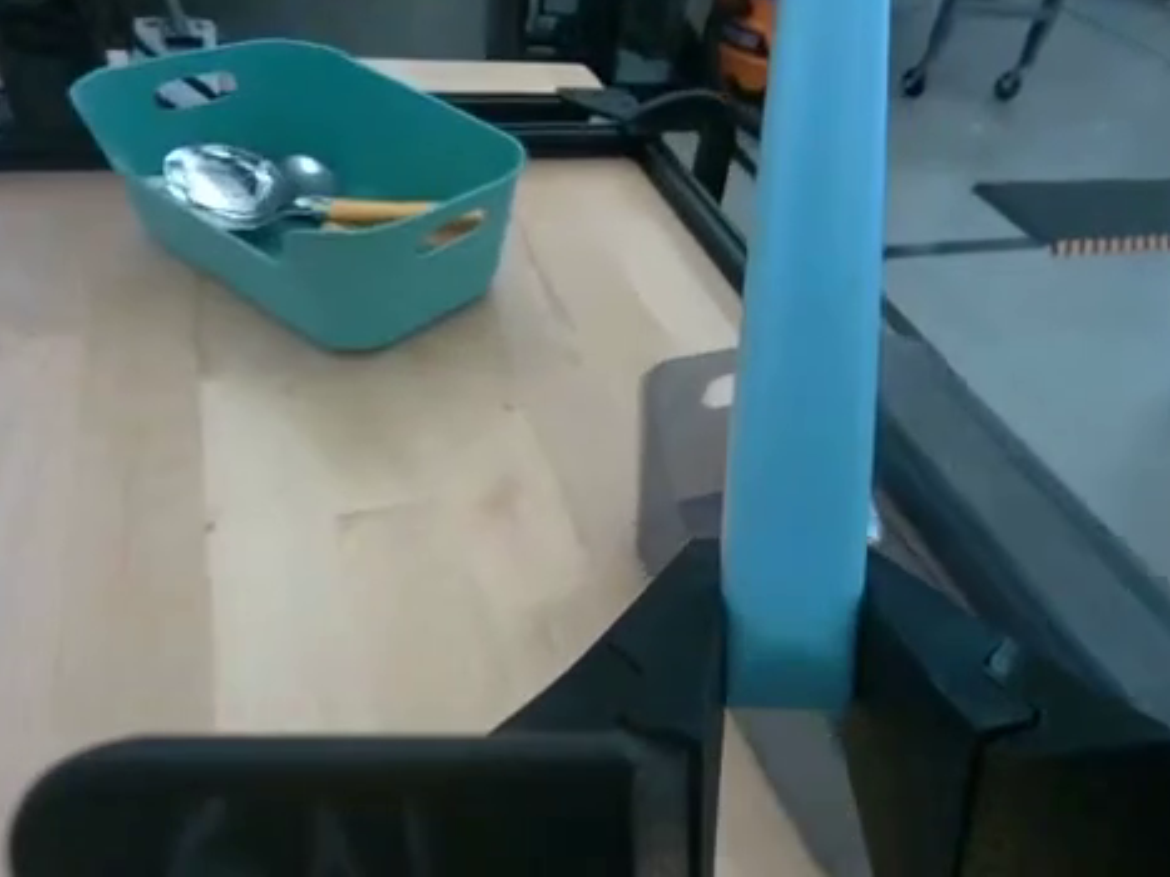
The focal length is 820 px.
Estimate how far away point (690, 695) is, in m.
0.064
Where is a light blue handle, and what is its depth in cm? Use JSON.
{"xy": [812, 296], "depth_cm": 8.3}
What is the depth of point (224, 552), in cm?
31.0
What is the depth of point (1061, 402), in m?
2.014
